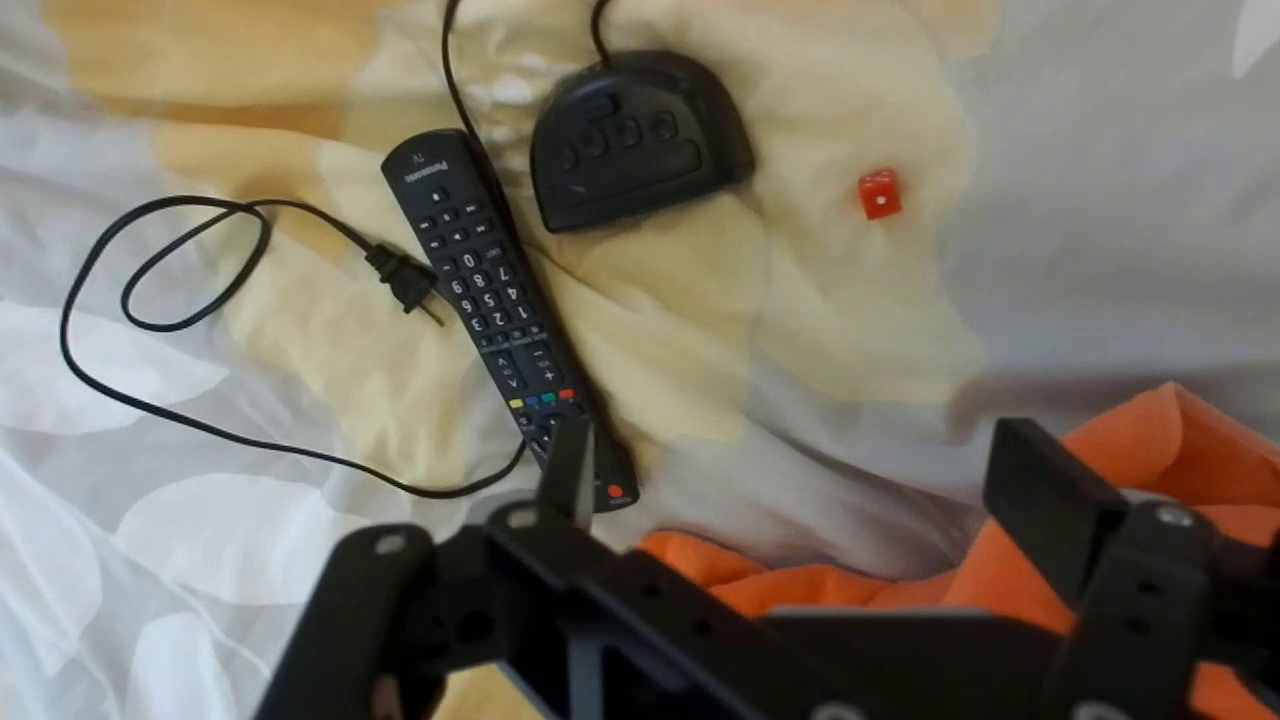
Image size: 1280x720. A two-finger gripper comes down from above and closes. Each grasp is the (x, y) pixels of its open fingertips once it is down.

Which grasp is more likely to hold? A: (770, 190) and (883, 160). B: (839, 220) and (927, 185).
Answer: B

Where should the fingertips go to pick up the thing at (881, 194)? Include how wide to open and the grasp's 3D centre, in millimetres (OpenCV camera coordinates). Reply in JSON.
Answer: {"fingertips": [[836, 207], [924, 178]], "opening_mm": 38, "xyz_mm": [104, -75, 325]}

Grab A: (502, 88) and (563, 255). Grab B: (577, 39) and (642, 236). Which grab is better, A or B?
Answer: B

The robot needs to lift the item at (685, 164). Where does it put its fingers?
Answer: [[601, 32], [659, 230]]

